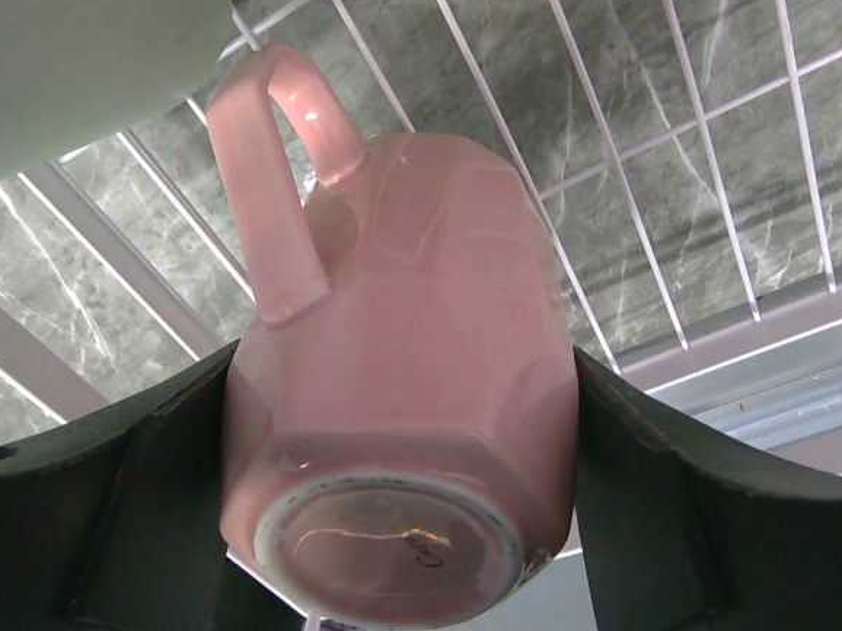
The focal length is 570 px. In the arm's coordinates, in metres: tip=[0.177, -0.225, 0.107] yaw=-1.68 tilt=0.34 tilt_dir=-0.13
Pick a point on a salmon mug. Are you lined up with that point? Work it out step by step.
Salmon mug: pixel (399, 416)
Going straight down, the gripper lands at: (421, 205)
Gap right in the picture: about 0.001 m
Gap up in the picture: about 0.029 m (as if seen from straight overhead; perspective puts the point's pixel below the landing spot)
Picture right, in the arm's axes = (cos(yaw), sin(yaw)) = (cos(-1.68), sin(-1.68)) = (-0.109, -0.994)
Picture up, in the arm's axes = (-sin(yaw), cos(yaw)) = (0.994, -0.109)
Move = gap right * picture right + gap up * picture up = 0.001 * (-0.109, -0.994) + 0.029 * (0.994, -0.109) = (0.029, -0.004) m
Goal = tip + move = (0.177, -0.225) + (0.029, -0.004) = (0.206, -0.229) m
Distance to move = sqrt(0.029^2 + (-0.004)^2) = 0.029 m
Lined up (within 0.02 m)? 0.029 >= 0.02, so no
